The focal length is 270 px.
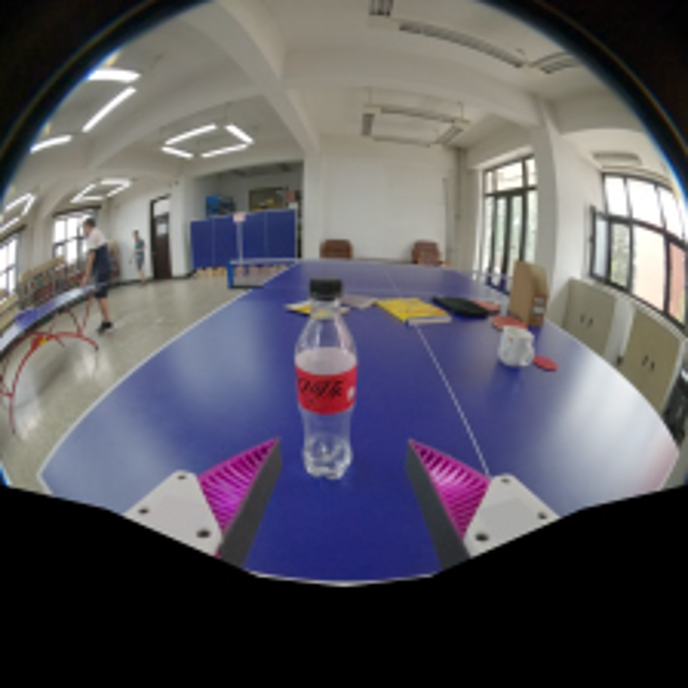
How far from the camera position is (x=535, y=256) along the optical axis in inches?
110.71

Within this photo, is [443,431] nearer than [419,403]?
Yes

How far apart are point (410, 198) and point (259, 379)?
667.5 cm

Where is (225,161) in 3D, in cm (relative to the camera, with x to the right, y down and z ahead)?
(-312.8, -479.3, 532.0)

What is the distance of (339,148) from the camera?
5350mm

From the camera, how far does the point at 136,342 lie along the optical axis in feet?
9.543

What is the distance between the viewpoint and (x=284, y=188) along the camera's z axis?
25.118ft

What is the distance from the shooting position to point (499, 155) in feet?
11.466

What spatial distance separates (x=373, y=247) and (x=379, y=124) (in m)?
3.134

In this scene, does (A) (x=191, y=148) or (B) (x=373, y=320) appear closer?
(B) (x=373, y=320)

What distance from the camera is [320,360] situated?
0.248m

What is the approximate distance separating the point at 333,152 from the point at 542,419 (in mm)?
7000

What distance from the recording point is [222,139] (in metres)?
4.478

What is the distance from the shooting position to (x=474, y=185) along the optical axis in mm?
5152

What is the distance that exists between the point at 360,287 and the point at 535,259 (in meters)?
2.994

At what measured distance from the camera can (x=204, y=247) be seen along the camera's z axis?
20.395 ft

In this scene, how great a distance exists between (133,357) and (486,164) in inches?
284.33

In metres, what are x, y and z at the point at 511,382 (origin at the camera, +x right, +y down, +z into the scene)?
(0.387, 0.091, 0.532)

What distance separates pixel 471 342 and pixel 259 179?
9.279 meters

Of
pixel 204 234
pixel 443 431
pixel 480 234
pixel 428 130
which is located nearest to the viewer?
pixel 443 431

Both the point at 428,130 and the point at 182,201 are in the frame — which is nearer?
the point at 428,130

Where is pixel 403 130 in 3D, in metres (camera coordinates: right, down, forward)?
(1.329, -4.756, 4.461)

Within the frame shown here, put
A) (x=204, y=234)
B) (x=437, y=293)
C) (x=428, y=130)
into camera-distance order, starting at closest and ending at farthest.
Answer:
(x=437, y=293) < (x=428, y=130) < (x=204, y=234)
